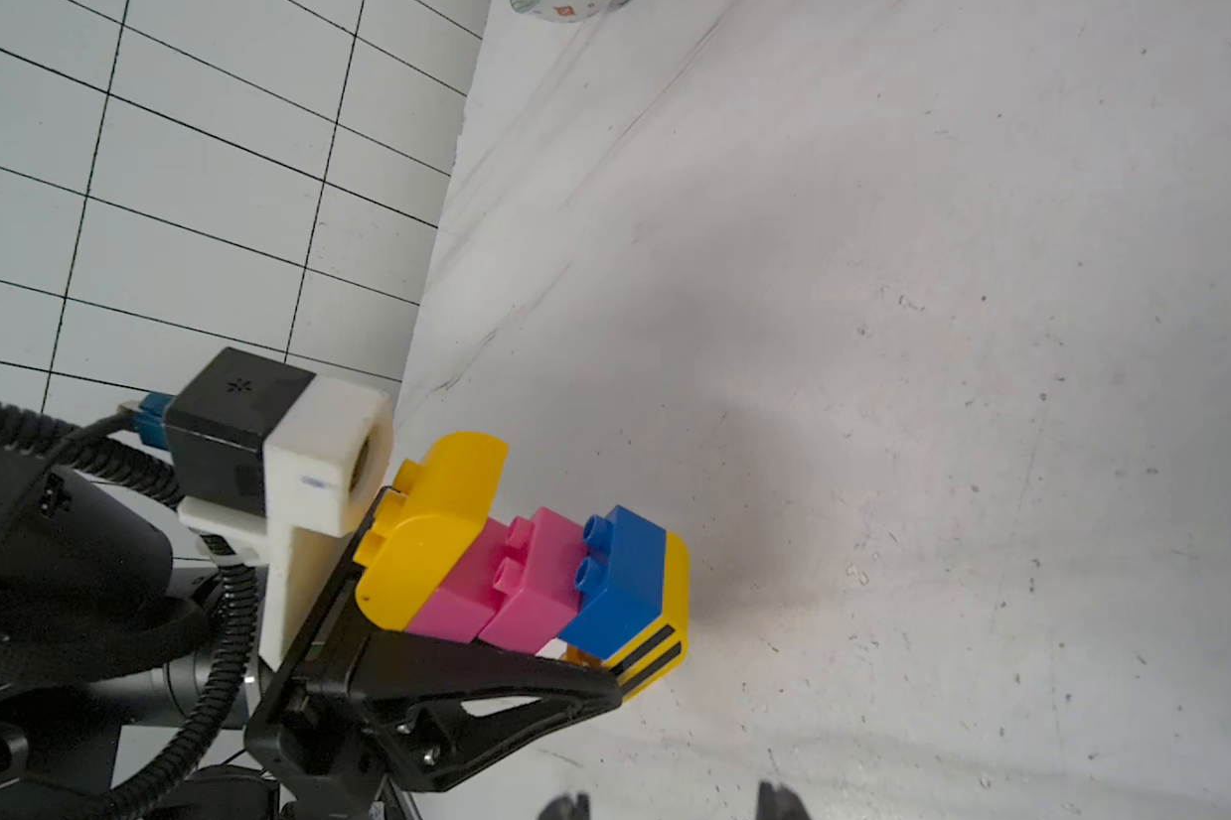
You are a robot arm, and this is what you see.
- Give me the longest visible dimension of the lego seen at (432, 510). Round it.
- 0.06 m
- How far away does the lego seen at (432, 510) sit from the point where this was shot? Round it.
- 0.19 m
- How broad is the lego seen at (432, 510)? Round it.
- 0.03 m
